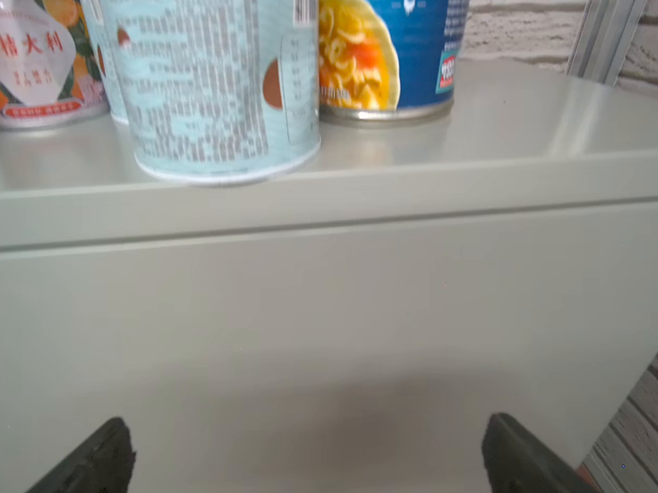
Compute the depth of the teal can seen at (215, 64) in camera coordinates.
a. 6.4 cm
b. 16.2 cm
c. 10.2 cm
c
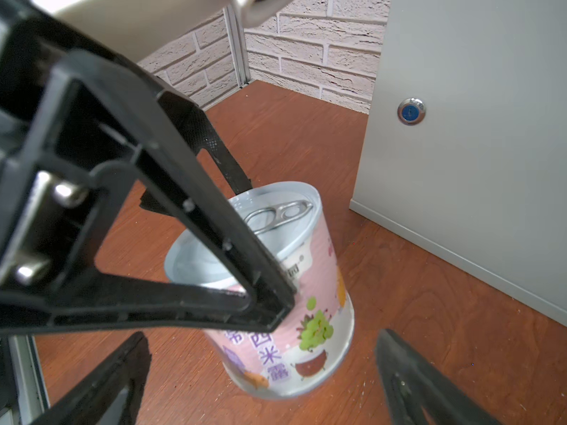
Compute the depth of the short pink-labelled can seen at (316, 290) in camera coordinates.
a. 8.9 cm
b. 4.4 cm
a
